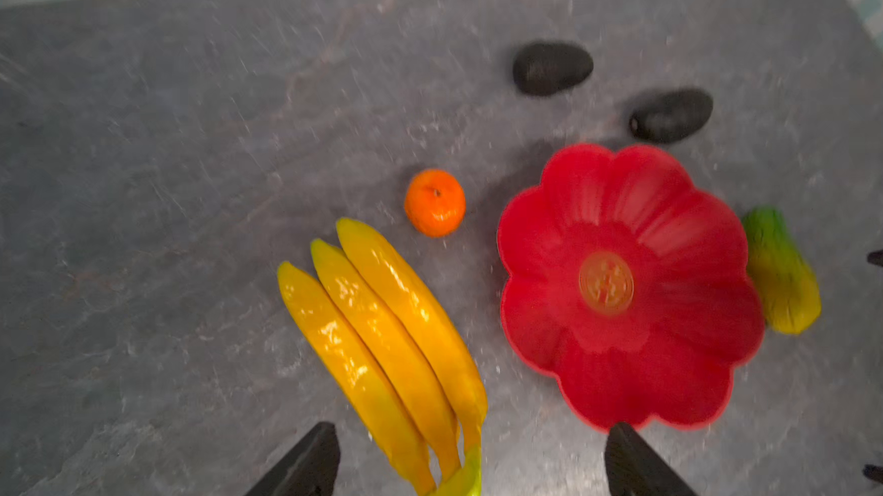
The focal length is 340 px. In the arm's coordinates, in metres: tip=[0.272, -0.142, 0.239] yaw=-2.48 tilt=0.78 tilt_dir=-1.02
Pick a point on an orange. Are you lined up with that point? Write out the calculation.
Orange: pixel (433, 197)
Spot straight below the gripper: (437, 396)
Error right in the image ≈ -0.007 m
Error up in the image ≈ 0.164 m
Image right, in the arm's axes = (cos(yaw), sin(yaw)) = (cos(-2.48), sin(-2.48)) = (-0.789, -0.614)
Image up, in the arm's axes = (-sin(yaw), cos(yaw)) = (0.614, -0.789)
Move = error right · image right + error up · image up = -0.007 · (-0.789, -0.614) + 0.164 · (0.614, -0.789) = (0.106, -0.125) m
Goal = tip + move = (0.272, -0.142) + (0.106, -0.125) = (0.378, -0.267) m
Distance to move = √(0.106² + (-0.125)²) = 0.164 m
Lined up (within 0.02 m)? 0.164 ≥ 0.02, so no
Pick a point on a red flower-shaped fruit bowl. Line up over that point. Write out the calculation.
Red flower-shaped fruit bowl: pixel (631, 304)
Spot straight below the gripper: (437, 396)
Error right in the image ≈ 0.203 m
Error up in the image ≈ 0.079 m
Image right, in the arm's axes = (cos(yaw), sin(yaw)) = (cos(-2.48), sin(-2.48)) = (-0.789, -0.614)
Image up, in the arm's axes = (-sin(yaw), cos(yaw)) = (0.614, -0.789)
Move = error right · image right + error up · image up = 0.203 · (-0.789, -0.614) + 0.079 · (0.614, -0.789) = (-0.112, -0.187) m
Goal = tip + move = (0.272, -0.142) + (-0.112, -0.187) = (0.160, -0.329) m
Distance to move = √((-0.112)² + (-0.187)²) = 0.218 m
Lined up already (within 0.02 m)? 0.218 ≥ 0.02, so no
